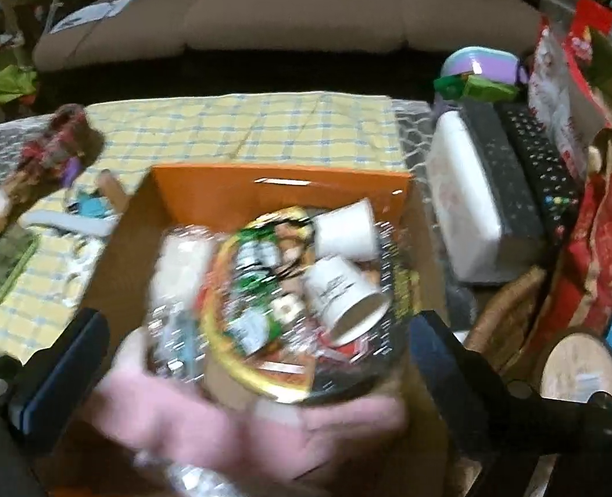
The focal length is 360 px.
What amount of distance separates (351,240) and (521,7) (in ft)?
4.243

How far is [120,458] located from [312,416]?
6.40 inches

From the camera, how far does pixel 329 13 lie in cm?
82.2

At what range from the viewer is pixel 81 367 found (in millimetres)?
82

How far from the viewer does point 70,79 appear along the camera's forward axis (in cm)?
94.5

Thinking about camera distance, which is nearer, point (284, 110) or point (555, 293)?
point (555, 293)

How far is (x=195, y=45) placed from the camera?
0.866 metres

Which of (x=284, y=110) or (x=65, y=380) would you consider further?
(x=284, y=110)

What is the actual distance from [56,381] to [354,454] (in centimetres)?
22.1

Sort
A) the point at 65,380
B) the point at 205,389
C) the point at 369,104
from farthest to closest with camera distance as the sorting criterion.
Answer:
the point at 369,104
the point at 205,389
the point at 65,380

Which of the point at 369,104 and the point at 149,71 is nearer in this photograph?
the point at 369,104

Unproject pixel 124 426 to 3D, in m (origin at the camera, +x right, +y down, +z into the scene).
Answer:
(-0.128, 0.136, 0.218)

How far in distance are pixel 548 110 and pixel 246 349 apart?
379mm

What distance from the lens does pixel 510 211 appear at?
25.3 cm

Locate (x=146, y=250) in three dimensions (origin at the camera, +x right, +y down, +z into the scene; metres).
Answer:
(-0.145, 0.004, 0.308)

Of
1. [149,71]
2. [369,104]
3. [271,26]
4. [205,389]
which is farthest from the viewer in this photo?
[149,71]

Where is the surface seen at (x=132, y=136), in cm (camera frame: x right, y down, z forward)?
(-25.9, -16.6, 47.5)

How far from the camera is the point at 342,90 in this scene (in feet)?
3.173

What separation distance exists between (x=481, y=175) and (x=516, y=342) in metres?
0.158

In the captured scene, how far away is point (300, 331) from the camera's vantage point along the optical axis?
24.2 centimetres

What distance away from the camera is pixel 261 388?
234mm

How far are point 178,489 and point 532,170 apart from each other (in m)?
0.386

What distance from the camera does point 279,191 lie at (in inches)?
12.25
